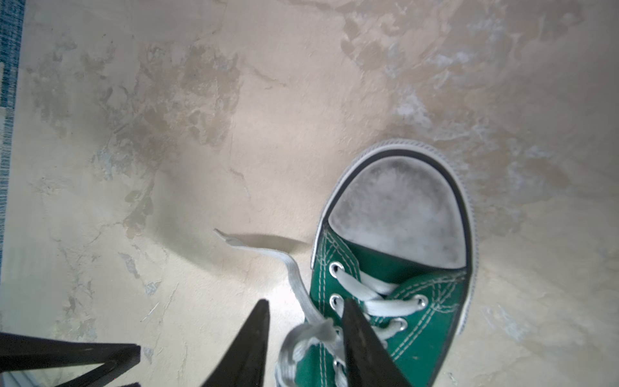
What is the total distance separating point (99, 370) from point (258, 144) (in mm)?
180

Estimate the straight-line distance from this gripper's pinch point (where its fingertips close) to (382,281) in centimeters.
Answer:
4.7

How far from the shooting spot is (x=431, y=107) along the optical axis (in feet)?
0.456

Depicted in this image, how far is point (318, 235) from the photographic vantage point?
5.41 inches

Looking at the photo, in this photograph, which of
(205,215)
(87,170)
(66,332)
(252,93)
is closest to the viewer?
(252,93)

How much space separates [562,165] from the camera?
0.118m

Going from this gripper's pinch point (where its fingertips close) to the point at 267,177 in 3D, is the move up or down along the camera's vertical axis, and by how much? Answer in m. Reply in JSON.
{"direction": "up", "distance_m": 0.061}

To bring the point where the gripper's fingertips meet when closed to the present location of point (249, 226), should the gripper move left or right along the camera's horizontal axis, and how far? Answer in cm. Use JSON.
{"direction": "left", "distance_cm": 4.8}

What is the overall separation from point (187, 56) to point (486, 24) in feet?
0.780

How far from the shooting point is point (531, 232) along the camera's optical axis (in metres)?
0.123

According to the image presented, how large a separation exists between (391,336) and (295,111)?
0.154m

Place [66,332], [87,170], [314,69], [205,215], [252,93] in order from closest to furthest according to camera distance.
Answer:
[314,69]
[252,93]
[205,215]
[87,170]
[66,332]

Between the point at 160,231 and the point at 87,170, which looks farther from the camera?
the point at 87,170

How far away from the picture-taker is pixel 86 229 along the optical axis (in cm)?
27.9

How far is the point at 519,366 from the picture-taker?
12.6 centimetres

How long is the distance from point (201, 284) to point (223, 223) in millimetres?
64

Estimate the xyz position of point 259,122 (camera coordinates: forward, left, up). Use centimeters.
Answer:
(18.4, 4.0, 5.4)

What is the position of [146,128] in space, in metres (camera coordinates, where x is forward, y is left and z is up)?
(0.235, 0.172, 0.063)

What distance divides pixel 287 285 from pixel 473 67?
0.189 m

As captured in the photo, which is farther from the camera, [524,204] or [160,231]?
[160,231]

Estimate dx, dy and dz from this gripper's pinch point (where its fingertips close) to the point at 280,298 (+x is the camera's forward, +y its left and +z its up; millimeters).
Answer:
(87, 20, -33)

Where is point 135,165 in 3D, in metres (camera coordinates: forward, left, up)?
(0.243, 0.190, 0.027)

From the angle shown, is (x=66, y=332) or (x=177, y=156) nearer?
(x=177, y=156)

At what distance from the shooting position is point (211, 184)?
20.4 cm

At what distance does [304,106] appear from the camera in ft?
0.556

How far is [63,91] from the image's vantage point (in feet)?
0.957

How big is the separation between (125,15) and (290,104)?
0.767ft
